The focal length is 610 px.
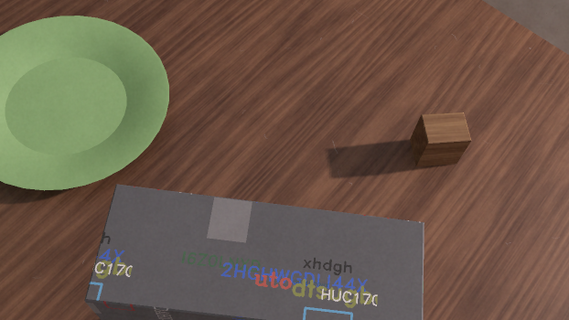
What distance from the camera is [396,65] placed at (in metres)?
0.664

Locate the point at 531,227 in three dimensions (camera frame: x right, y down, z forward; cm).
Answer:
(23.9, 6.5, 58.0)

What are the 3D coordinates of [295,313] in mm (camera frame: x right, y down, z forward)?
(6, 74, 294)

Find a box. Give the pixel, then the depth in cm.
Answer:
(258, 292), 29.8 cm

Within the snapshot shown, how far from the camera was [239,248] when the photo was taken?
1.013ft

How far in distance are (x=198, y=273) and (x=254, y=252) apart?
0.030 metres

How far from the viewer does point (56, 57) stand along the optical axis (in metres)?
0.639

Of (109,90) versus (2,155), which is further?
(109,90)

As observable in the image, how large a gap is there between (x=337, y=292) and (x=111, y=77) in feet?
1.360

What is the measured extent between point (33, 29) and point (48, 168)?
160 mm

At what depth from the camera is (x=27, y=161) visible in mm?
576

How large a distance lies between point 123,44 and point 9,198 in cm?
18.9

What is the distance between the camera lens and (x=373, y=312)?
29.6 cm

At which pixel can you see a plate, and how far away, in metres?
[59,102], 0.614 metres

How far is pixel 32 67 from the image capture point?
2.073 ft

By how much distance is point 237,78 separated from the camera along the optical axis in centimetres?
64.4

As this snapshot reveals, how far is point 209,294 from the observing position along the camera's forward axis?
297 millimetres

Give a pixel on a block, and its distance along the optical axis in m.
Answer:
(440, 139), 0.566 m
